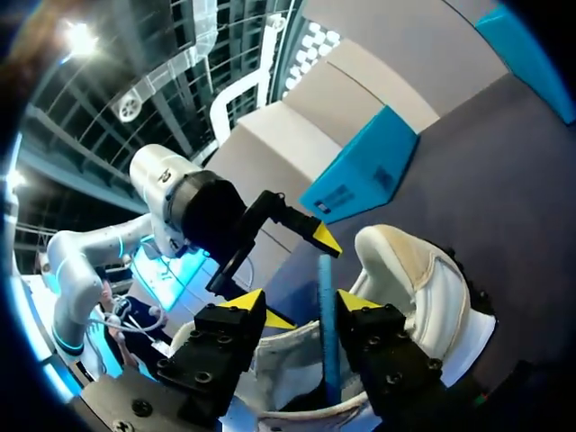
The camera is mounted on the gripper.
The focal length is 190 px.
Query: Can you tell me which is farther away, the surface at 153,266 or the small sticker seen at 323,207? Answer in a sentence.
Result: Comparing the small sticker seen at 323,207 and the surface at 153,266, the more distant object is the surface at 153,266.
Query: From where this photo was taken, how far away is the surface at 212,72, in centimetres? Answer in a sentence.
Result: The surface at 212,72 sits 339.7 cm from the camera.
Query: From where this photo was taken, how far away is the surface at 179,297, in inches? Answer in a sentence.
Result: The camera sees the surface at 179,297 at a depth of 58.4 in.
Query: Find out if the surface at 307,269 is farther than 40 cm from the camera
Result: Yes
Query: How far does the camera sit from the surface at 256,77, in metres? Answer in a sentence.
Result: In camera coordinates, the surface at 256,77 has a depth of 4.032 m.
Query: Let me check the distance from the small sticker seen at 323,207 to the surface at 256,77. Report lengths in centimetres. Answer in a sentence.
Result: Measured point to point, the small sticker seen at 323,207 and the surface at 256,77 are 535.7 cm apart.
